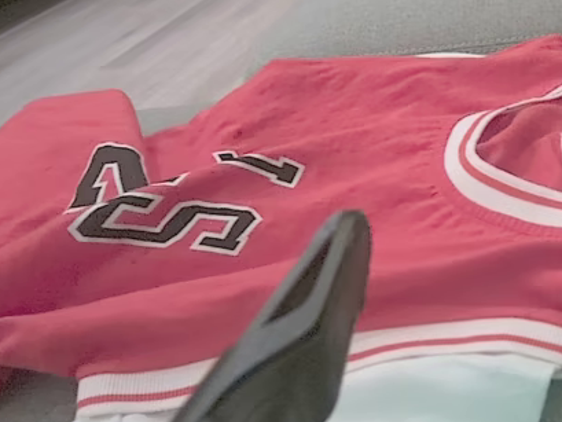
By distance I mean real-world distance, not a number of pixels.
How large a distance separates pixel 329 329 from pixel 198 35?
2.052 m

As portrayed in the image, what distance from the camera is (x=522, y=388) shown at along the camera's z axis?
0.185 meters

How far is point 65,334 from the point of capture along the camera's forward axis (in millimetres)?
264

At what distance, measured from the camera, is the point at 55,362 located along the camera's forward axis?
0.862 feet

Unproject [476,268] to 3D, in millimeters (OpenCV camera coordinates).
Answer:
(62, 20, 216)

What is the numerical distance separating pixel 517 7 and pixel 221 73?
123.4 centimetres

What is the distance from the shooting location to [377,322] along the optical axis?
0.228 meters

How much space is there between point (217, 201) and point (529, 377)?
0.529 feet

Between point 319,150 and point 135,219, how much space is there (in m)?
0.081

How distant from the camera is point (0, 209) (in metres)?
0.372

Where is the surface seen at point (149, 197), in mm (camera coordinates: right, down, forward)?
(-52, -6, 310)

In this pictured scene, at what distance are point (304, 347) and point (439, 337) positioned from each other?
13.5cm

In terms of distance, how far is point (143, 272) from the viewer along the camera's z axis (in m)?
0.289

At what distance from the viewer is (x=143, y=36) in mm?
2217

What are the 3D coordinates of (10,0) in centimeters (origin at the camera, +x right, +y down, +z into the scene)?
(-108.1, -87.8, 321.0)

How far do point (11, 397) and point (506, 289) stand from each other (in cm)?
18.6

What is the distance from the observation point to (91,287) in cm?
29.0

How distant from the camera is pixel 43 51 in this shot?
2.371 metres
